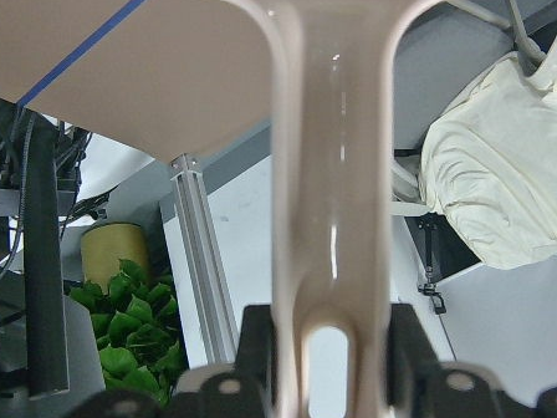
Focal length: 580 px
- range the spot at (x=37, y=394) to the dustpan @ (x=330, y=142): 22 inches
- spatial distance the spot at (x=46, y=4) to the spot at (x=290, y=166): 17 inches
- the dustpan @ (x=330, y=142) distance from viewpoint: 6 inches
